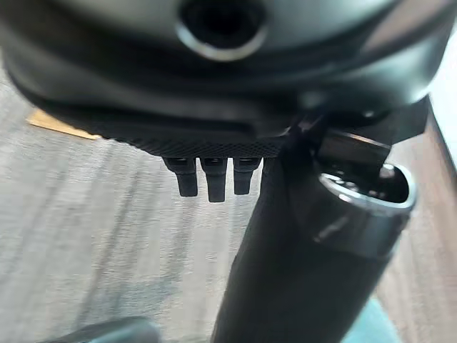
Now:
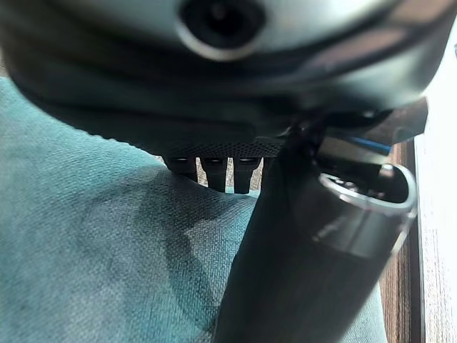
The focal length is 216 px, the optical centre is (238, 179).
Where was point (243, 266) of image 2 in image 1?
on the gripper
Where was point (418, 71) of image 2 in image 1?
on the gripper
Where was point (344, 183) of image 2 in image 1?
on the gripper
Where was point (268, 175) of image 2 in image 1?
on the gripper
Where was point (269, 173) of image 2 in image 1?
on the gripper
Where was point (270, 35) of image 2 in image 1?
moved
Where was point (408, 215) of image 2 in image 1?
on the gripper
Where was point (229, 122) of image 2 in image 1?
on the gripper
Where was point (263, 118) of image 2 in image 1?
on the gripper
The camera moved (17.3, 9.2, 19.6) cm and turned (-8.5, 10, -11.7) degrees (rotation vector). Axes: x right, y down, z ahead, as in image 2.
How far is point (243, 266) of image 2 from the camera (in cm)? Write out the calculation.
Same point in image 1: it moves with the camera, so can't triangulate
Depth by eye ≈ 8.7 cm
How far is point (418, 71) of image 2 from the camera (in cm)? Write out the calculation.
Same point in image 1: it moves with the camera, so can't triangulate
Depth by eye ≈ 5.3 cm
